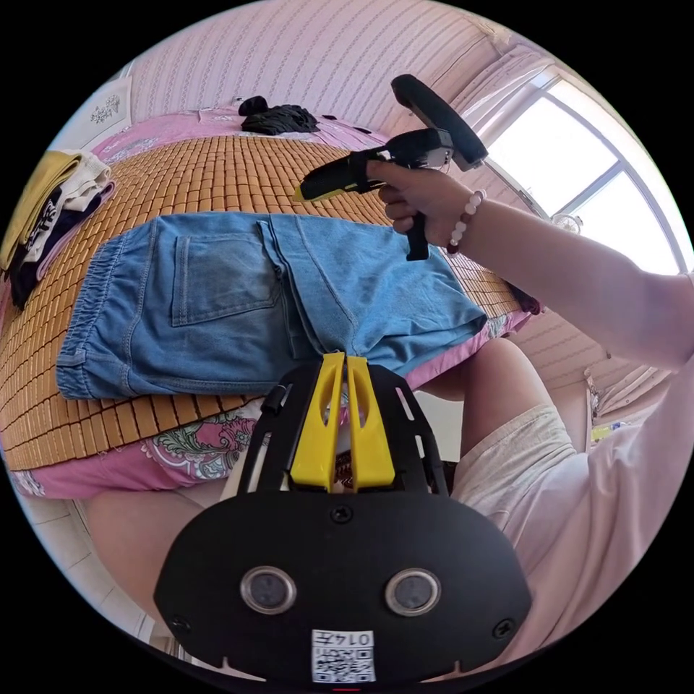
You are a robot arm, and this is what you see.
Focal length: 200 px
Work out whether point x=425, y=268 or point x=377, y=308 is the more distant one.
Point x=425, y=268, by depth.
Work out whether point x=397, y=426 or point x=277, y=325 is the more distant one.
Point x=277, y=325, by depth.
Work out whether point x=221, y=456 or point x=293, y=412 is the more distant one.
Point x=221, y=456, by depth.
